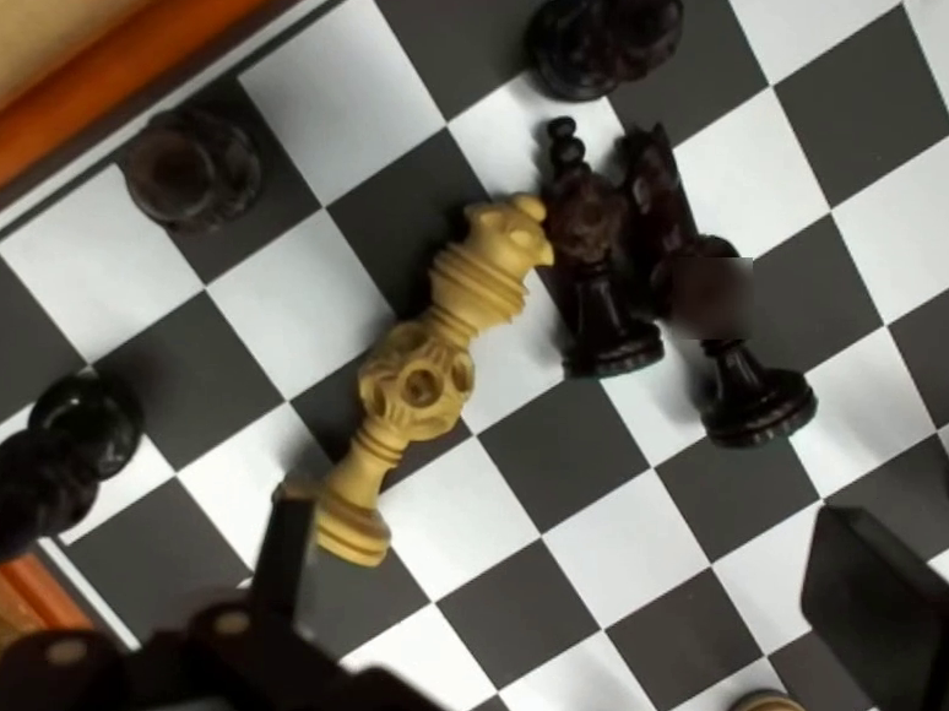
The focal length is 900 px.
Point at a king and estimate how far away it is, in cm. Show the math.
Location: (419, 372)
Endpoints: (324, 547), (524, 195)
Apparent size = √((524 − 324)² + (547 − 195)²) = 405 px
Real size ≈ 10.4 cm
Distance from the camera = focal length × real size ÷ apparent size = 900 × 10.4 ÷ 405 = 23.1 cm
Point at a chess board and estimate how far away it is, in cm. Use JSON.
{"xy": [932, 157], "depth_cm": 25.0}
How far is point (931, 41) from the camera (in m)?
0.240
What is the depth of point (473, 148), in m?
0.239
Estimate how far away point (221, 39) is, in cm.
22.7
